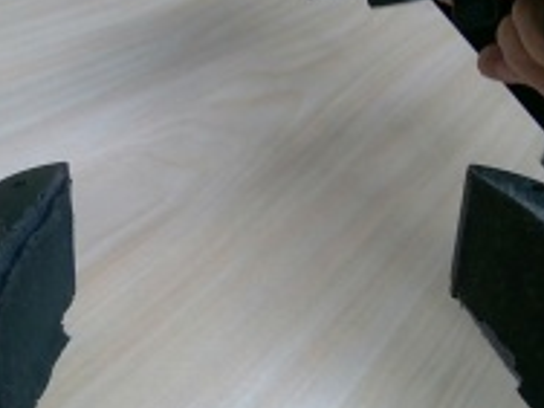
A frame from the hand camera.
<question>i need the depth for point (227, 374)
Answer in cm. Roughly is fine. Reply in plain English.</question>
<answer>Depth: 27 cm.</answer>
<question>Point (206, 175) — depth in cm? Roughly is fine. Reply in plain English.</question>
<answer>Approximately 31 cm.</answer>
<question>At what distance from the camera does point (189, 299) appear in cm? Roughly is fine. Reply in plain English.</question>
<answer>Somewhere near 27 cm.</answer>
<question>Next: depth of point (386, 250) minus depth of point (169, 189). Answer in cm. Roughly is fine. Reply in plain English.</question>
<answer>Looks like 6 cm.</answer>
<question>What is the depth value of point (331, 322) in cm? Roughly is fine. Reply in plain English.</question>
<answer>I'd estimate 31 cm.</answer>
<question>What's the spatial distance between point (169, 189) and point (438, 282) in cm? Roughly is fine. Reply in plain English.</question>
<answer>That's roughly 17 cm.</answer>
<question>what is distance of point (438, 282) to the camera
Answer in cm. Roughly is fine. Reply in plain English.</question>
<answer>It's 37 cm away.</answer>
